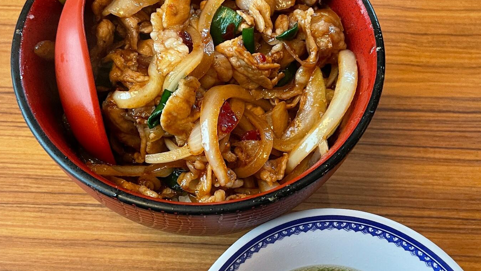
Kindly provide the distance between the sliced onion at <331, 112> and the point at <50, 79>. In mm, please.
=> 122 mm
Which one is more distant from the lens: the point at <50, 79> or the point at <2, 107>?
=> The point at <2, 107>
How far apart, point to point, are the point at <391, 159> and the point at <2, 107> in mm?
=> 201 mm
